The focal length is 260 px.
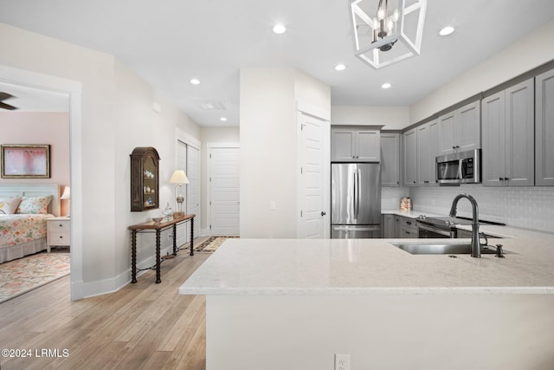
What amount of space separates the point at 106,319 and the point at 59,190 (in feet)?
13.7

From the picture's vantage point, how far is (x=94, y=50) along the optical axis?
10.1ft

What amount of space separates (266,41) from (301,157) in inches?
57.1

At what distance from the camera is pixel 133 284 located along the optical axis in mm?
3477

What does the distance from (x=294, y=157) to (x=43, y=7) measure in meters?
2.85

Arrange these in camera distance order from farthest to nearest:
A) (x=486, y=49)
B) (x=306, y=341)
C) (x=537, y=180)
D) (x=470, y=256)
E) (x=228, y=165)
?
(x=228, y=165)
(x=486, y=49)
(x=537, y=180)
(x=470, y=256)
(x=306, y=341)

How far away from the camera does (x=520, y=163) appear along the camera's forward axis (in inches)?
101

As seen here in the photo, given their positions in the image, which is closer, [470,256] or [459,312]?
[459,312]

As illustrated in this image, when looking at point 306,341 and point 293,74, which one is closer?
point 306,341

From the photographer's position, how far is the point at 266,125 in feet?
11.3

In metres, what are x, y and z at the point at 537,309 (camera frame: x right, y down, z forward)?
(1.27, 0.61, 1.27)

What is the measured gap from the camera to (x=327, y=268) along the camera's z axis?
1.34 metres

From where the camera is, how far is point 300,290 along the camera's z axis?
1.08 meters

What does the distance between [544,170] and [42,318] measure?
4993mm

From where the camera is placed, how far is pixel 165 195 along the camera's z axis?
474cm

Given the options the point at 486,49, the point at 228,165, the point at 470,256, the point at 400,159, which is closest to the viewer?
the point at 470,256

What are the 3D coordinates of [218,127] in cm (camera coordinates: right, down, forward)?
(-155, -151, 688)

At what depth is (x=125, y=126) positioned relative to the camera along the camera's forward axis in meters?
3.45

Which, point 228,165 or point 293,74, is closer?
point 293,74

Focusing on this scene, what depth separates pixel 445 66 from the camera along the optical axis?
3.47 meters

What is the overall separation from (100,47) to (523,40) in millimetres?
4701

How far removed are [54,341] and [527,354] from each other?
330cm

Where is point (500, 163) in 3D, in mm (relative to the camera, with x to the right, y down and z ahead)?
(2410, -233, 2803)
